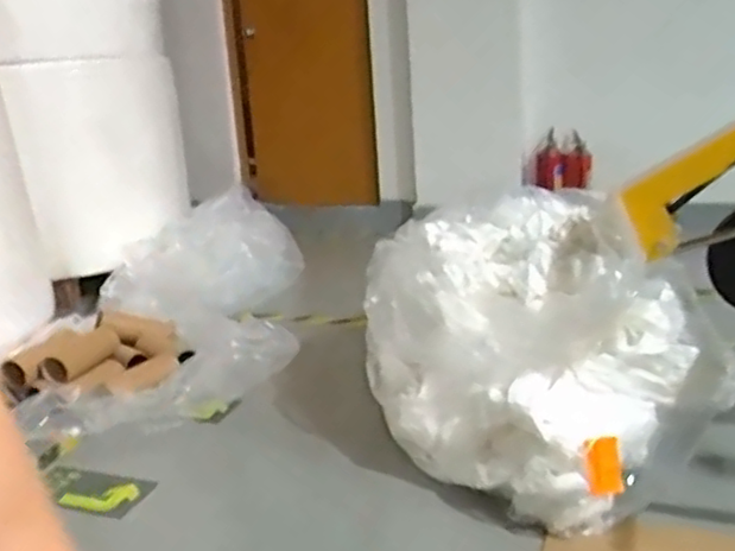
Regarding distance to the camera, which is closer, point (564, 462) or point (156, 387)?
point (564, 462)

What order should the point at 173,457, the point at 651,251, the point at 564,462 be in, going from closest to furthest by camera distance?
the point at 564,462
the point at 651,251
the point at 173,457

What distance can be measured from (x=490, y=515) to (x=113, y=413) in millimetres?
1004

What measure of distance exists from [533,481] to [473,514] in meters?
0.145

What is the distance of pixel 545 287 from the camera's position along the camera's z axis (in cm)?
156.0

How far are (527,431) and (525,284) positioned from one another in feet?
1.104

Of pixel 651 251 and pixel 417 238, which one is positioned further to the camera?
pixel 417 238

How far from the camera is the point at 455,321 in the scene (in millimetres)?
1625

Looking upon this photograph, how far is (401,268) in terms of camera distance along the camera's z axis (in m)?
1.766

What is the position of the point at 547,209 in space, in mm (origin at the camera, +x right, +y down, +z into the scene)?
(462, -168, 1934)

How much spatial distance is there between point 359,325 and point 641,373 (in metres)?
1.323

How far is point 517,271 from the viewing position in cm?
164.4

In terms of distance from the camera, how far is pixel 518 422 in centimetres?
144.2

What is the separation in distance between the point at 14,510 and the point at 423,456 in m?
1.284

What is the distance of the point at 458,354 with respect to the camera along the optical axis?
5.122 ft

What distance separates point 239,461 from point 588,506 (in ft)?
2.607

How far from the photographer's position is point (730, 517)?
142.8cm

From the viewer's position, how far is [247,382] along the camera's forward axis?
2052 millimetres

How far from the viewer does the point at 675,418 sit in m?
1.519

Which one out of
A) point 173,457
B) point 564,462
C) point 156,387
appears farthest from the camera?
point 156,387

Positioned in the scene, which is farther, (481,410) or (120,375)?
(120,375)

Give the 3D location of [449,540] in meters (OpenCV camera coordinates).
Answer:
(0.156, 0.507, 1.439)

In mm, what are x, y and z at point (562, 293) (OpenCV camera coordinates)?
(406, 38, 1574)
